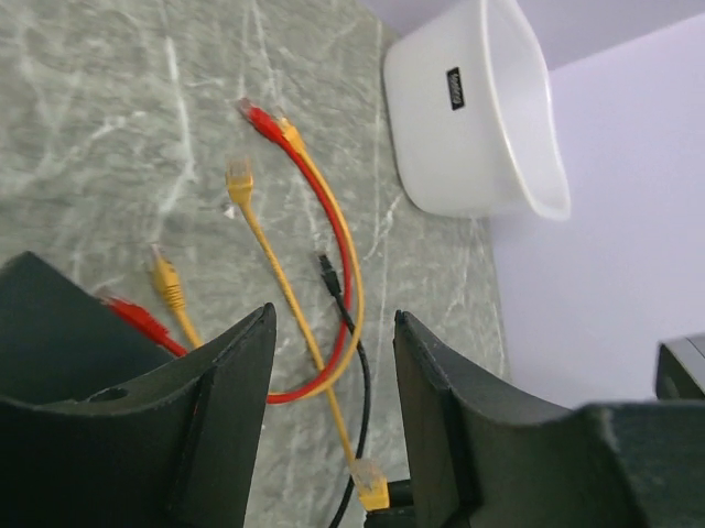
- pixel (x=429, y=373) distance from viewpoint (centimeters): 9.1
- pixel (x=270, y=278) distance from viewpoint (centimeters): 34.3
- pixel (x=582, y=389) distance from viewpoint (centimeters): 74.5
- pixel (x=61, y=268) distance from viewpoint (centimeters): 22.4
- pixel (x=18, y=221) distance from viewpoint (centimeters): 21.2
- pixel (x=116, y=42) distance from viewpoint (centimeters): 26.7
